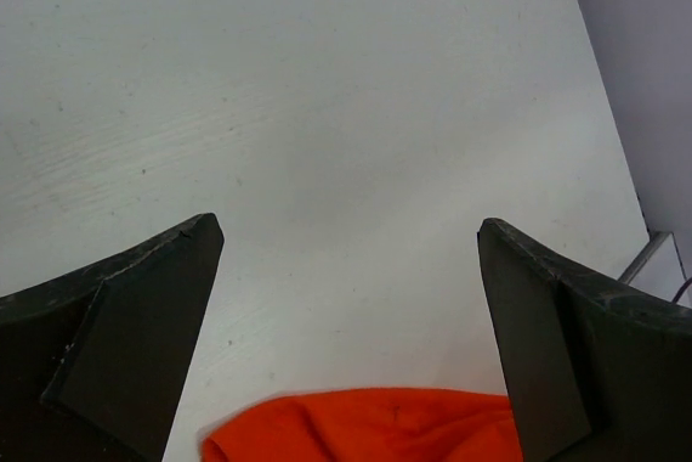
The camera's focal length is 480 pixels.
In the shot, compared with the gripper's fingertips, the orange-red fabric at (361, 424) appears lower.
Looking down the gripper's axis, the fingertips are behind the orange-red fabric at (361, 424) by 0.007 m.
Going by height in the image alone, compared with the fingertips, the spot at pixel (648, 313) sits lower.
